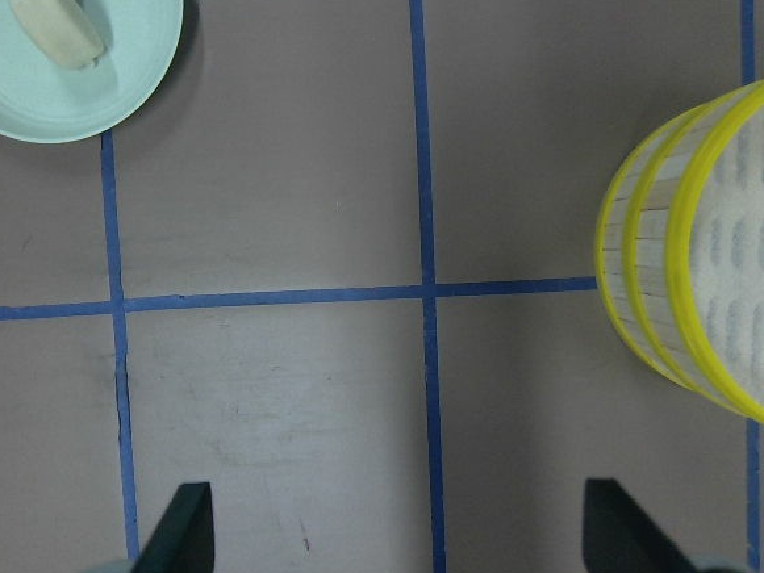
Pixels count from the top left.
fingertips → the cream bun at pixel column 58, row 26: 40.7 cm
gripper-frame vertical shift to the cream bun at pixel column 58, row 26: 20.2 cm up
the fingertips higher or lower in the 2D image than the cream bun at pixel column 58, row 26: lower
